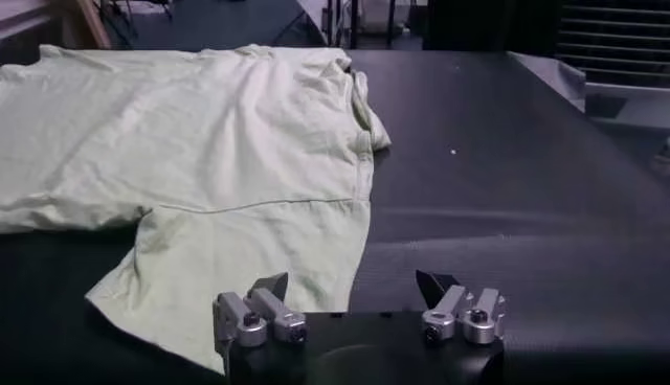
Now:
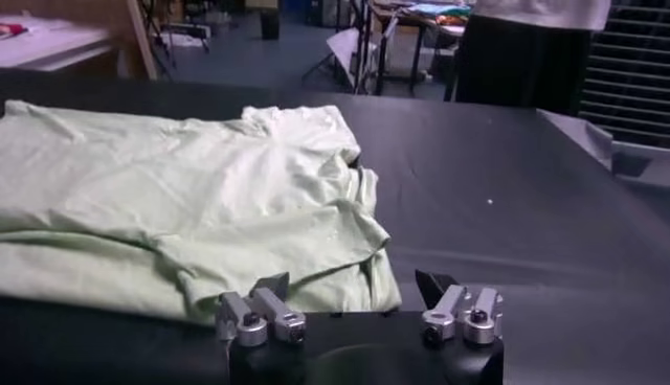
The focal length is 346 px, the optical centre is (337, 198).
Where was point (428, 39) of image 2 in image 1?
out of view
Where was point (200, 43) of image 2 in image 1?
[162, 9]
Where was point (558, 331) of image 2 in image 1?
[520, 282]
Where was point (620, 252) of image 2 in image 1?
[587, 195]
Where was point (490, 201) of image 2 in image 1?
[454, 151]
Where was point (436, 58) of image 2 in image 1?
[412, 9]
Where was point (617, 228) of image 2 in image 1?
[585, 170]
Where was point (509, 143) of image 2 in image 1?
[478, 90]
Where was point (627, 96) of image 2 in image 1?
[604, 34]
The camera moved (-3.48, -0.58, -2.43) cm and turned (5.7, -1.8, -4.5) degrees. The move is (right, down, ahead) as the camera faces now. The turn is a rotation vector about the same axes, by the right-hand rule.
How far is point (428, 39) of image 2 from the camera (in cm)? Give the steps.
Same point in image 1: out of view, so can't triangulate
Depth by eye ≈ 384.6 cm
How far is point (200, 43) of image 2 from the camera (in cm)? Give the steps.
Same point in image 1: (162, 9)
Lens distortion: small
Corrected for the turn = (162, 9) rotated by (-5.7, 1.8, 4.5) degrees = (196, 42)
Shift in x = 196 - 200 = -4 px, too small to triangulate
Depth by eye ≈ 441.4 cm
